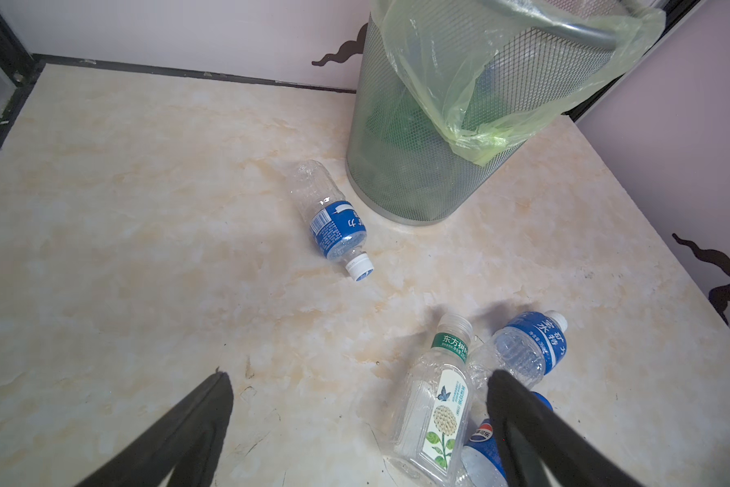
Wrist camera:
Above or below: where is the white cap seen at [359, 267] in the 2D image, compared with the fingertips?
Above
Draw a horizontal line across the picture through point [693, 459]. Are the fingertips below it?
No
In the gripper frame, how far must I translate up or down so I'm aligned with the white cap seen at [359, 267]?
9.4 cm down
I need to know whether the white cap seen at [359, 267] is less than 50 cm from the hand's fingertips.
Yes
